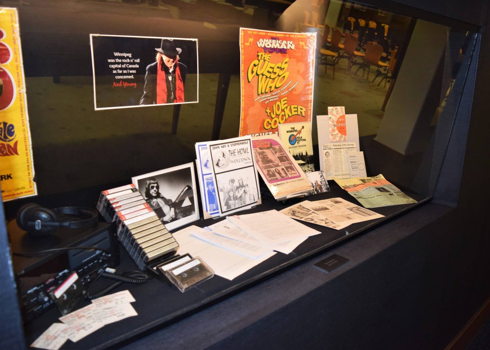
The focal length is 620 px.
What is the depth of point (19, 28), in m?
1.60
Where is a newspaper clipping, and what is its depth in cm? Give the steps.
Pixel: (375, 191)
Edges: (333, 179), (416, 201)
Size in the image = √((416 − 333)² + (201 − 179)²) = 86 px
Physical size ≈ 34.0 cm
Depth = focal length × physical size ÷ size in the image = 620 × 34.0 ÷ 86 = 245.1 cm
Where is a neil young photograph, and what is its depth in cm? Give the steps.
Pixel: (171, 194)
Edges: (152, 172), (193, 220)
Size in the image = √((193 − 152)² + (220 − 172)²) = 63 px
Physical size ≈ 20.1 cm
Depth = focal length × physical size ÷ size in the image = 620 × 20.1 ÷ 63 = 197.8 cm
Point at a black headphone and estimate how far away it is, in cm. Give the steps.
Pixel: (54, 218)
Edges: (17, 218), (98, 218)
Size in the image = 98 − 17 = 81 px
Physical size ≈ 21.0 cm
Depth = focal length × physical size ÷ size in the image = 620 × 21.0 ÷ 81 = 160.7 cm
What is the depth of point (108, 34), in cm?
174.7
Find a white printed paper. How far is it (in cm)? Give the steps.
Pixel: (215, 255)
Edges: (174, 237), (249, 269)
Size in the image = √((249 − 174)² + (269 − 237)²) = 82 px
Physical size ≈ 24.4 cm
Depth = focal length × physical size ÷ size in the image = 620 × 24.4 ÷ 82 = 184.5 cm
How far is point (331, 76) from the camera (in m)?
2.45
